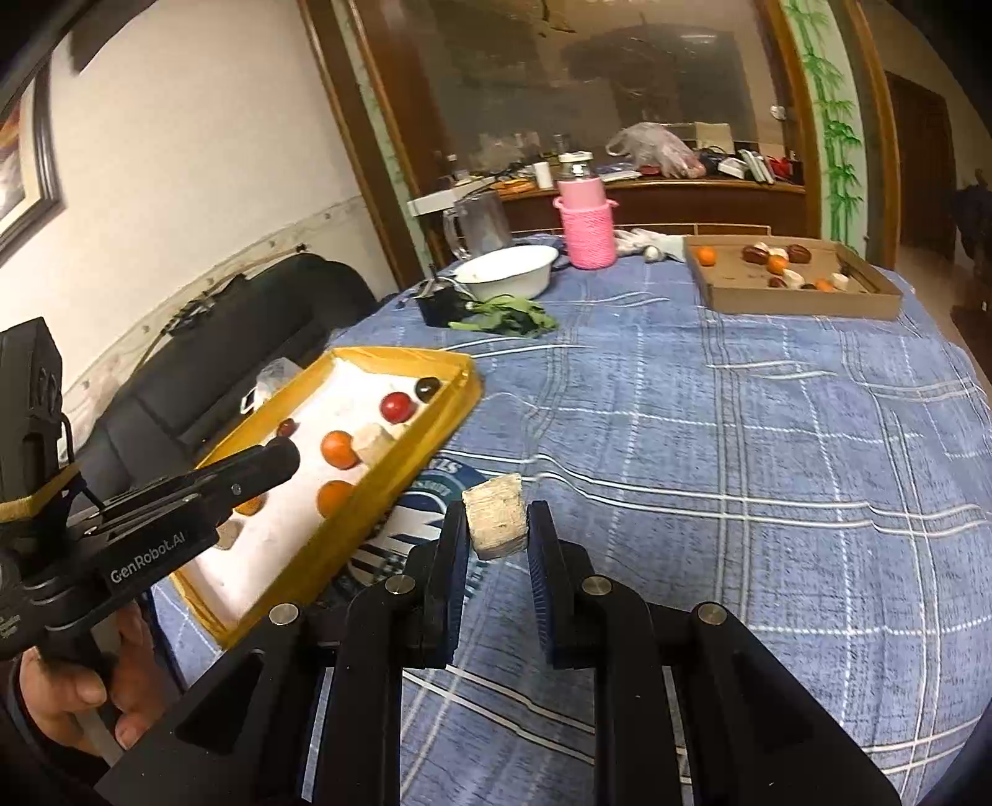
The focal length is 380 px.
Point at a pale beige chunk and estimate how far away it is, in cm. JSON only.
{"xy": [496, 516], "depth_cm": 11.1}
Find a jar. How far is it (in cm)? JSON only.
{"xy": [586, 226], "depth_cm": 49.9}
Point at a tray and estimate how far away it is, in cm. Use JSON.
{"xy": [428, 434], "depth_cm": 29.7}
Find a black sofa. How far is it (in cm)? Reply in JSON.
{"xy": [217, 347], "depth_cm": 91.6}
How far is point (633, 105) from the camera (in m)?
0.755
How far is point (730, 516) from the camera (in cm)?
19.3
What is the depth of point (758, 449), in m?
0.221
